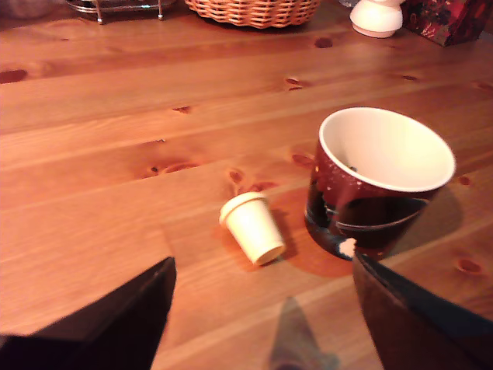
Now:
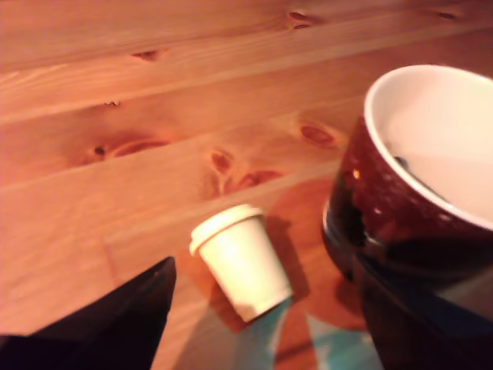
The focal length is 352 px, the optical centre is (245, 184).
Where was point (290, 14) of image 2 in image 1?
[286, 80]
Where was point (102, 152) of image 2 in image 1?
[156, 170]
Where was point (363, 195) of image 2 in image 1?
[321, 180]
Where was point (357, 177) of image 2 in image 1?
[317, 170]
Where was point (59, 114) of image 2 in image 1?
[126, 147]
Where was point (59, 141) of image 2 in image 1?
[128, 163]
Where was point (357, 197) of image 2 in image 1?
[318, 183]
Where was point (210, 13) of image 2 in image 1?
[227, 80]
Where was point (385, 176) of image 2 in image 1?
[328, 164]
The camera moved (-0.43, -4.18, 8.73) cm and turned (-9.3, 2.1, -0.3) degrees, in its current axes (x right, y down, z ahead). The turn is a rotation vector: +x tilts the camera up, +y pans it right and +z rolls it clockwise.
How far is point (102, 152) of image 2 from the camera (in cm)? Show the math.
Same point in image 1: (156, 170)
Lens distortion: small
With the camera's turn undone = (156, 170) rotated by (9.3, -2.1, 0.3) degrees = (140, 111)
Disparity in y = 111 - 152 = -41 px
Pixels from centre = 111 - 184 = -73 px
Depth = (focal length * move down - pixels from centre * move ahead) / disparity = (352 * (-4.18) - (-73) * 8.73) / (-41) = (-1471.36 - (-637.29)) / (-41) = -834.07 / (-41) = 20.3 cm
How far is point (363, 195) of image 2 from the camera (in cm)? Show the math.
Same point in image 1: (321, 180)
Lens distortion: small
With the camera's turn undone = (321, 180) rotated by (9.3, -2.1, 0.3) degrees = (309, 123)
Disparity in y = 123 - 195 = -72 px
Pixels from centre = 123 - 184 = -61 px
Depth = (focal length * move down - pixels from centre * move ahead) / disparity = (352 * (-4.18) - (-61) * 8.73) / (-72) = (-1471.36 - (-532.53)) / (-72) = -938.83 / (-72) = 13.0 cm
